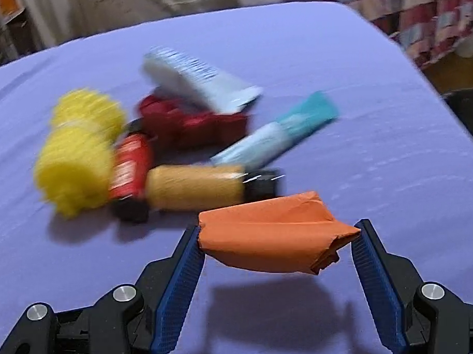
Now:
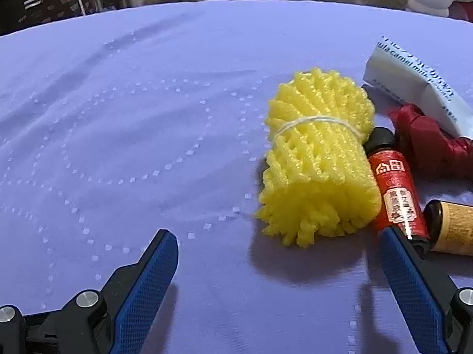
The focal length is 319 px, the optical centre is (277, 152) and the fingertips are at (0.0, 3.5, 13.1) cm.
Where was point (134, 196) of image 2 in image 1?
out of view
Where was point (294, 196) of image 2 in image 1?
[44, 180]
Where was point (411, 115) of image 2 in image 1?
[143, 105]
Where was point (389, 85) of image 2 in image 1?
[165, 82]
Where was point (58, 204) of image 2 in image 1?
out of view
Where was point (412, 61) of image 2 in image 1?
[172, 58]
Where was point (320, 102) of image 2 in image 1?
[66, 114]
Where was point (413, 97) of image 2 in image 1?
[178, 87]
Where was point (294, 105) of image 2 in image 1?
[55, 121]
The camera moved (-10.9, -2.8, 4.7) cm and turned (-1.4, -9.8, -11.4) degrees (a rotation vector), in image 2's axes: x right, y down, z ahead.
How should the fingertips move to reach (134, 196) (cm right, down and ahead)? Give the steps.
Same point in image 1: out of view, so can't triangulate
Depth ≈ 15.5 cm
Right of the camera ≈ -7.5 cm
Down from the camera ≈ 2.4 cm
Offset = (right, down, depth) - fingertips = (-7.5, 2.4, 15.5) - (0.0, 3.5, 13.1) = (-7.5, -1.1, 2.4) cm
Would closing now pinch that exact spot? no
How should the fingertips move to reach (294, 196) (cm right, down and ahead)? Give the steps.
Same point in image 1: (44, 180)
Lens distortion: too large to triangulate
Depth ≈ 11.8 cm
Right of the camera = (x - centre x) × depth / focal length = (294 - 277) × 11.8 / 319 = 0.6 cm
Down from the camera = (y - centre y) × depth / focal length = (196 - 152) × 11.8 / 319 = 1.6 cm
Offset = (right, down, depth) - fingertips = (0.6, 1.6, 11.8) - (0.0, 3.5, 13.1) = (0.6, -1.9, -1.3) cm
Would closing now pinch that exact spot? no
